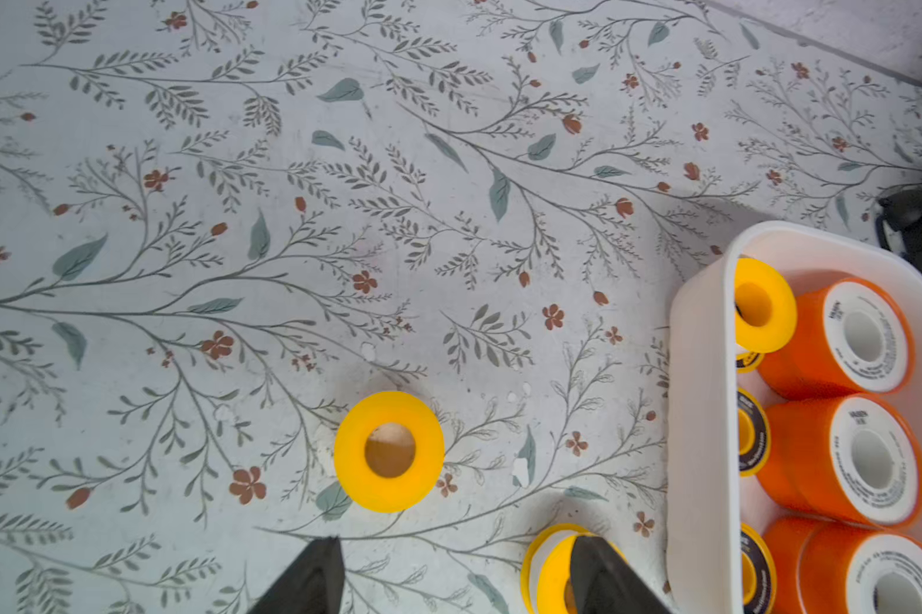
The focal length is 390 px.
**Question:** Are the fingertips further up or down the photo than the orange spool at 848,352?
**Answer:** Down

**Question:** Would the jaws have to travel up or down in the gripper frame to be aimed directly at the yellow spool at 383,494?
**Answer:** Down

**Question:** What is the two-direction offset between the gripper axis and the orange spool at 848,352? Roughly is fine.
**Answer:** Right: 9 inches; down: 1 inch

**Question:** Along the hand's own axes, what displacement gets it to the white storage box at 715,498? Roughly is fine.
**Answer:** Right: 5 inches; down: 3 inches; forward: 3 inches

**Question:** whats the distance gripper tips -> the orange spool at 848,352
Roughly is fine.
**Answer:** Approximately 11 inches

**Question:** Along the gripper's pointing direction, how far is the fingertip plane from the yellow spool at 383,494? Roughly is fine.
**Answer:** Approximately 3 inches

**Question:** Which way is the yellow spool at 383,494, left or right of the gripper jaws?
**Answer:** Left

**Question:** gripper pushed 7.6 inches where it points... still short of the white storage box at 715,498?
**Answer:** No

